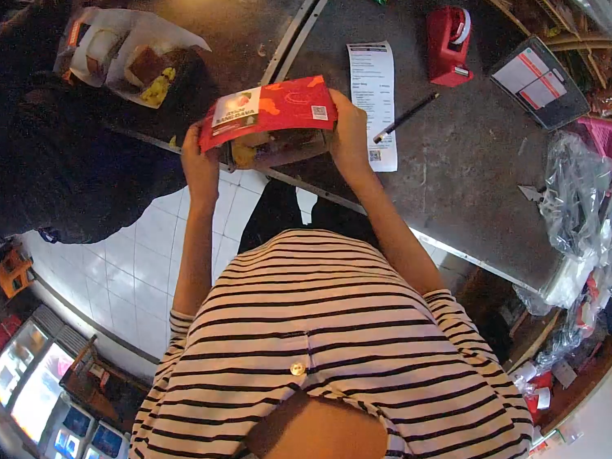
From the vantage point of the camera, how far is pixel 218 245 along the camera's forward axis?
1.376 metres

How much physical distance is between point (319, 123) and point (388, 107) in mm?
198

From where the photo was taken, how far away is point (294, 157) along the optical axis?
40.1 cm

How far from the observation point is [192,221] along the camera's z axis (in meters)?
0.302

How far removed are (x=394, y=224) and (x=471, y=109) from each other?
33.5 cm

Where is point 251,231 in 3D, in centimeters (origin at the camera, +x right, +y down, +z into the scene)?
(-12.4, 0.4, 57.0)

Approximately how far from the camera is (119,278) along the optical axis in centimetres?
149.0

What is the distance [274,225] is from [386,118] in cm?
37.0

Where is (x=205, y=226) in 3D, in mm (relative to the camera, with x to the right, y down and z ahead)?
(-135, -3, 321)

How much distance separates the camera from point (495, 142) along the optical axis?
0.414m

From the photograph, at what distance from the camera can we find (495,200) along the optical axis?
463 mm

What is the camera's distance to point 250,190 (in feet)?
4.041

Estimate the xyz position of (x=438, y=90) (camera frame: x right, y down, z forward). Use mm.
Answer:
(248, -269, 380)

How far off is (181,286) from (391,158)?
406mm

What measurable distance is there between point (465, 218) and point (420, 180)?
0.153 meters

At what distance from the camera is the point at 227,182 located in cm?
123.9

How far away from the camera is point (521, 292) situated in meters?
0.715

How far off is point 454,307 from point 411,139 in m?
0.307
